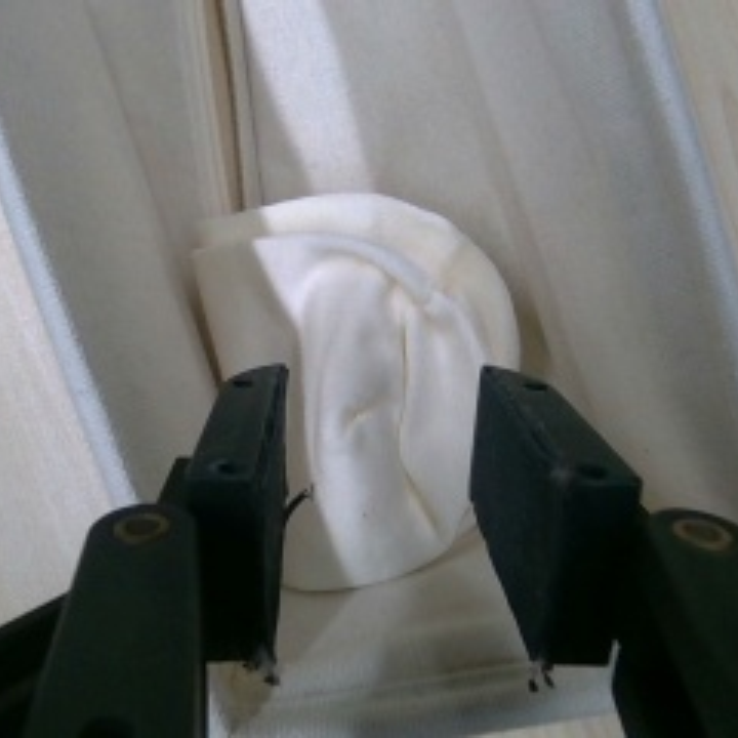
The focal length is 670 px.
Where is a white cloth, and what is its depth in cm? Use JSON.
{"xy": [352, 287], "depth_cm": 14.9}
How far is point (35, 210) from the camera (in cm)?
10.1
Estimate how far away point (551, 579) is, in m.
0.074
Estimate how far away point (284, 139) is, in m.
0.196
